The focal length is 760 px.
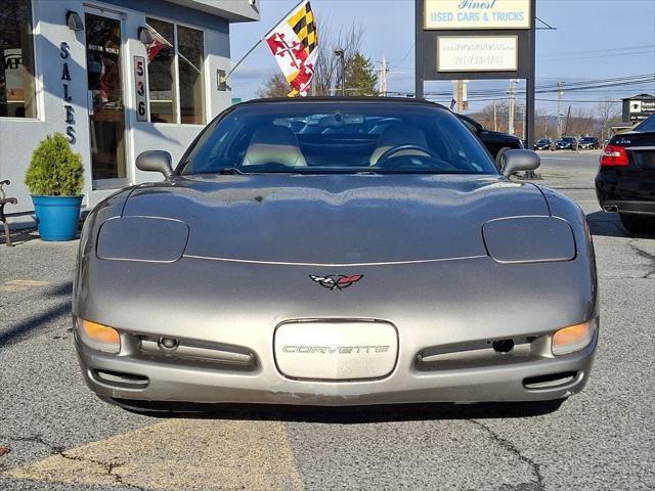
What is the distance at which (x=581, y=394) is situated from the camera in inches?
128

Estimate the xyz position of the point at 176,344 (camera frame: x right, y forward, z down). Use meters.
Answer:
(-0.47, 2.36, 0.31)

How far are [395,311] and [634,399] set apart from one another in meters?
1.47

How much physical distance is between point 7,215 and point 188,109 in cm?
576

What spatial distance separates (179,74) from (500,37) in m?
7.01

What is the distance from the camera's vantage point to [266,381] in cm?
229

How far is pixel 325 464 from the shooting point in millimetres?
2521

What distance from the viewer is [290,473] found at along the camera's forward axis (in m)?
2.47

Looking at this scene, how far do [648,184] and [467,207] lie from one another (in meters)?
5.62

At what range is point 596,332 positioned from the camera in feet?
8.36

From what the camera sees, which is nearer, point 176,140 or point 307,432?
point 307,432

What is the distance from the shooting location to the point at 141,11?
12688mm

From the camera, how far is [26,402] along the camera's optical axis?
315 centimetres

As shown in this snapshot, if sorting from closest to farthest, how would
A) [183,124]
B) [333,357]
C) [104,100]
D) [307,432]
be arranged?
1. [333,357]
2. [307,432]
3. [104,100]
4. [183,124]

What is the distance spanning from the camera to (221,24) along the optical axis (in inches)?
608

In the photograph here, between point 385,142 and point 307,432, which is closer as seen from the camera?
point 307,432

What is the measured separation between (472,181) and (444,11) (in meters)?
14.1

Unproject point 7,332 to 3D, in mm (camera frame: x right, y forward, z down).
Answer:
(-1835, 4375, 502)

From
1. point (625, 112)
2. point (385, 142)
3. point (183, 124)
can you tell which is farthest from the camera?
point (625, 112)

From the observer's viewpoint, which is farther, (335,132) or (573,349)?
(335,132)

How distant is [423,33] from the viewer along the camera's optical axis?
16.4m

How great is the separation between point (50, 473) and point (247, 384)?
0.75 meters

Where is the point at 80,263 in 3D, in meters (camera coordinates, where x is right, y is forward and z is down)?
(-0.85, 2.61, 0.06)
